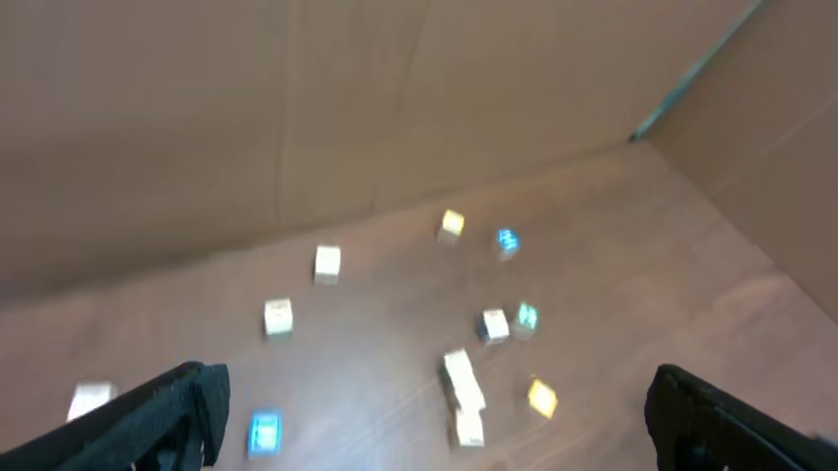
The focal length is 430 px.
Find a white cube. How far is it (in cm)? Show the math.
Position in the image: (327, 259)
Edges: (327, 246), (327, 283)
Size in pixels = 283 - 246 = 37 px
Physical size ~ 4.9 cm
Depth = focal length * physical size / size in pixels = 430 * 4.9 / 37 = 56.9 cm
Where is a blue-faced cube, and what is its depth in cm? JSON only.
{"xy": [266, 423], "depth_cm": 43.5}
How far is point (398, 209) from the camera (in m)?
0.688
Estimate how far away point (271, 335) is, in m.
0.518
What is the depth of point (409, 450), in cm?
48.2
